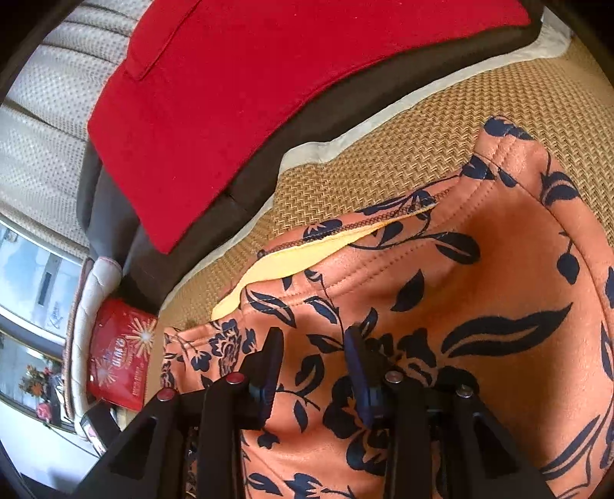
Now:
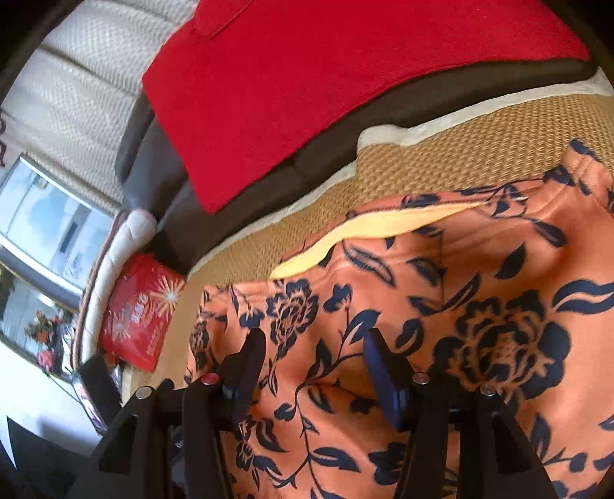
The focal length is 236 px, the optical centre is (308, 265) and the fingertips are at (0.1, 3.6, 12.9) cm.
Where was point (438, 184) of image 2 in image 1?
[349, 202]
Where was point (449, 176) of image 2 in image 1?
[360, 192]
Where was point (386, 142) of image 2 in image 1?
[303, 163]
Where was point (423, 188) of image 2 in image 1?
[334, 209]
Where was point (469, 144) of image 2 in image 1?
[384, 149]
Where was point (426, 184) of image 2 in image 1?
[338, 204]
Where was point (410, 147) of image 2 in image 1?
[328, 164]
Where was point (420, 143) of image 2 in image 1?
[338, 156]
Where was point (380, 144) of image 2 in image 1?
[297, 167]
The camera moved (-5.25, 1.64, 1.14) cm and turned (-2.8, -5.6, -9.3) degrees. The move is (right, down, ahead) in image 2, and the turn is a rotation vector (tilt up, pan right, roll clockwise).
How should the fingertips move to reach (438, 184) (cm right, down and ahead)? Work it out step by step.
Match in image 1: (349, 202)
Lens distortion: too large to triangulate
Depth by eye ≈ 20.8 cm
Right of the camera ≈ 13.5 cm
Down from the camera ≈ -8.4 cm
From the fingertips = (right, down, depth) − fingertips = (13.5, -8.4, 20.8) − (0.1, 3.6, 12.9) = (13.4, -12.0, 7.9) cm
Between the fingers? no
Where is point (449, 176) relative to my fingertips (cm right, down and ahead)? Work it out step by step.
Match in image 1: (360, 192)
Lens distortion: too large to triangulate
Depth by eye ≈ 20.5 cm
Right of the camera ≈ 14.9 cm
Down from the camera ≈ -9.4 cm
From the fingertips = (right, down, depth) − fingertips = (14.9, -9.4, 20.5) − (0.1, 3.6, 12.9) = (14.8, -13.0, 7.6) cm
Between the fingers? no
